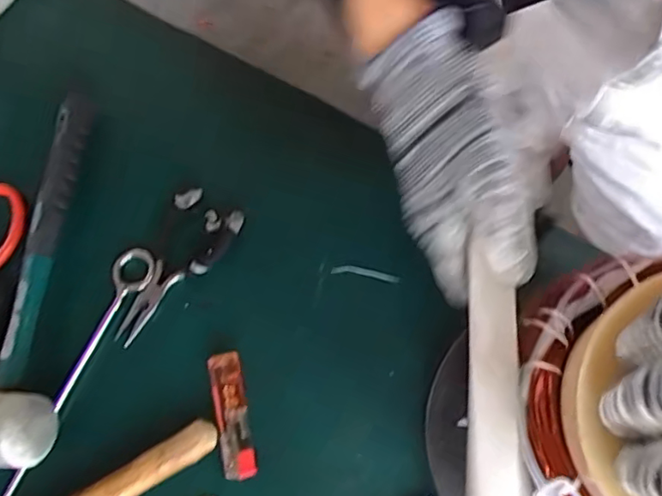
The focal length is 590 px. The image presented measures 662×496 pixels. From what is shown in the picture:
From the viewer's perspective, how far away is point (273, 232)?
466 mm

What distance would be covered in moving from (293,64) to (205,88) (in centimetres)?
84.7

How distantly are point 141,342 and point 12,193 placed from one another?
0.545ft

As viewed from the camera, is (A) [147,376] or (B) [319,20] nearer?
(A) [147,376]

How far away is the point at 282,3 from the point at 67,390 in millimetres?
1142

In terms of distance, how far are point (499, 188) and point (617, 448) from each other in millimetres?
110

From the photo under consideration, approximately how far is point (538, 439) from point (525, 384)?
0.076ft

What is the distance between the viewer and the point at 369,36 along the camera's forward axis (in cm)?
27.7

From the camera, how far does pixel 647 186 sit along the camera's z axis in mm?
471

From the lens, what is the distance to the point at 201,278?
460 millimetres

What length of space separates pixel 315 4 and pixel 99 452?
46.02 inches

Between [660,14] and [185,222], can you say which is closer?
[660,14]

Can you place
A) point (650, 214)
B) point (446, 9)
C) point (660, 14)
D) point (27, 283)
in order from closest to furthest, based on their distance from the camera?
1. point (446, 9)
2. point (660, 14)
3. point (27, 283)
4. point (650, 214)

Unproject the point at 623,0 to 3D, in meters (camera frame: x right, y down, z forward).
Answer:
(0.161, -0.136, 0.317)

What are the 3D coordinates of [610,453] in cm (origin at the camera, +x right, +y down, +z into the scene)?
(10.0, 7.4, 20.5)

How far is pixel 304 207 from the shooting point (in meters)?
0.469

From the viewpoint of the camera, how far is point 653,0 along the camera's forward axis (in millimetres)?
307

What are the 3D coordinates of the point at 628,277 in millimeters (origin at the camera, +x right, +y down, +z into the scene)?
(134, 13, 258)

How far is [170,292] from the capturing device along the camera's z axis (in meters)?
0.455

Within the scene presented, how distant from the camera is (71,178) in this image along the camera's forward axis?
481 millimetres

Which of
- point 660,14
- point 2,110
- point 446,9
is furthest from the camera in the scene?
point 2,110

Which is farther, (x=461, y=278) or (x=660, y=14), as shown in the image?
(x=660, y=14)

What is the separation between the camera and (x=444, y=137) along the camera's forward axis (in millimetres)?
260
